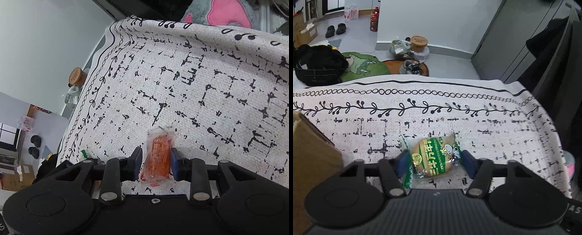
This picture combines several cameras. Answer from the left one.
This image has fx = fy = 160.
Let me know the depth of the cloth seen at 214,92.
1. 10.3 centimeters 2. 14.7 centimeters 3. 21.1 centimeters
2.
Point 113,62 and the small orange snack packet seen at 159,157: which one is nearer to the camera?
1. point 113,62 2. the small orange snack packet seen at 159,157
2.
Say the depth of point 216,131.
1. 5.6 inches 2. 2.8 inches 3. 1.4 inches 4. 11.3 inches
1.
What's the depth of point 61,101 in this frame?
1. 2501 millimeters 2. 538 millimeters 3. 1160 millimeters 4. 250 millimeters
3.
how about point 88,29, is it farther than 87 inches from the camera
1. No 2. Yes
1.
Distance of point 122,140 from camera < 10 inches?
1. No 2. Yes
2.
